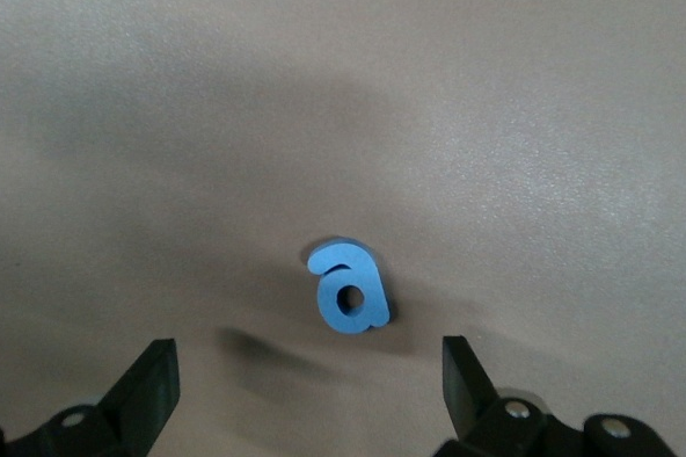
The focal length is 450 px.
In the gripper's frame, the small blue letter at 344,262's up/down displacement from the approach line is 3.1 cm up.
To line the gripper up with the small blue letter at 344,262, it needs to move 1.2 cm right.
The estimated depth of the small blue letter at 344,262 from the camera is 16.0 cm.
